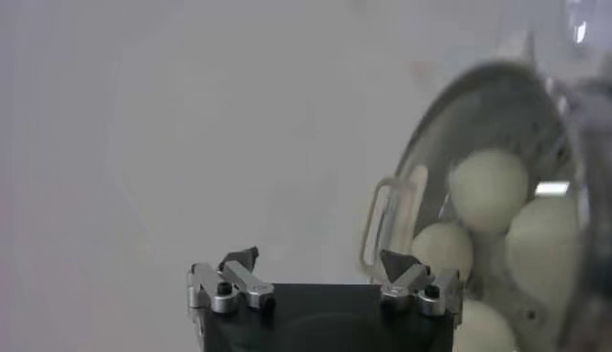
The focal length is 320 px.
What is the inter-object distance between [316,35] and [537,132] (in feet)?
1.412

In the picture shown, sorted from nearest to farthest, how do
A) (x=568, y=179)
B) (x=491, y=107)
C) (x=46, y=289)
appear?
(x=568, y=179)
(x=491, y=107)
(x=46, y=289)

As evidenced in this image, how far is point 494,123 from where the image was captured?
30.9 centimetres

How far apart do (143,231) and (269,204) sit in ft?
0.706

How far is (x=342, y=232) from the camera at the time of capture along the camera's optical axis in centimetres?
55.9

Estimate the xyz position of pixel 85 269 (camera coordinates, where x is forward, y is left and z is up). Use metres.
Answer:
(0.514, 0.366, -0.151)

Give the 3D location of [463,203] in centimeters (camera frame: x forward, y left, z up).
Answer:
(30.2, -15.0, -2.5)

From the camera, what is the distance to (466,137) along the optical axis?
33.5 centimetres

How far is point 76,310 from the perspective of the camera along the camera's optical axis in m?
0.505

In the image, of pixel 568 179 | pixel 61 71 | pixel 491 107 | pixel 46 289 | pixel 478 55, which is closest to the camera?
pixel 568 179

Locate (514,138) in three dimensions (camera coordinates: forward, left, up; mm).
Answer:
(293, -195, 37)

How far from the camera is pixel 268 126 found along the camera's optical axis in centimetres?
56.7

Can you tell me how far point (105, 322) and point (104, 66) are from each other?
0.439m

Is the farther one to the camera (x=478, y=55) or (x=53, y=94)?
(x=478, y=55)

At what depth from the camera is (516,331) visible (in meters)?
0.255

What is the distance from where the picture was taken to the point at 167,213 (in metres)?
0.536

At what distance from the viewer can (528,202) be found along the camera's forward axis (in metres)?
0.272

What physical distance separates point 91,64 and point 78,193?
0.754 feet

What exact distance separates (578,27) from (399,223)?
0.405 metres

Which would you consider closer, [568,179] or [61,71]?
[568,179]

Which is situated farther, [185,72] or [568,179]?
[185,72]

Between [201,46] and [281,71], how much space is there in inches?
6.04

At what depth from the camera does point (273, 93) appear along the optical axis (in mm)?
574
